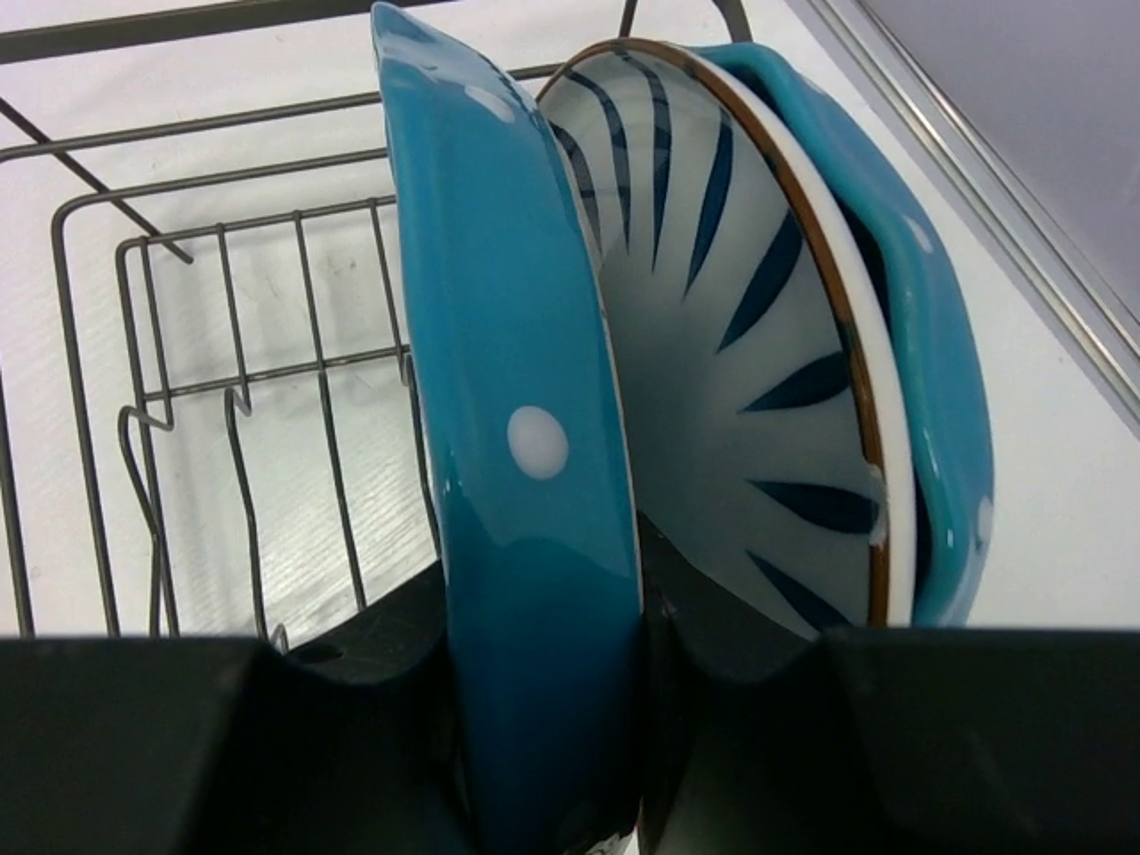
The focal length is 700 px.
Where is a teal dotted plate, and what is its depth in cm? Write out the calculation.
Pixel: (517, 428)
Endpoints: (424, 434), (618, 409)
Apparent size = sqrt((618 - 424)^2 + (434 - 409)^2) = 196 px
True size: about 2.5 cm
Distance from the camera = focal length * true size / apparent size = 700 * 2.5 / 196 = 8.9 cm
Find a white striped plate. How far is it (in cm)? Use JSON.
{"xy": [749, 357], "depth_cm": 14.2}
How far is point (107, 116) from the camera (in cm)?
29.9
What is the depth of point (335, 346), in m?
0.298
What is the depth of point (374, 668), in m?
0.067
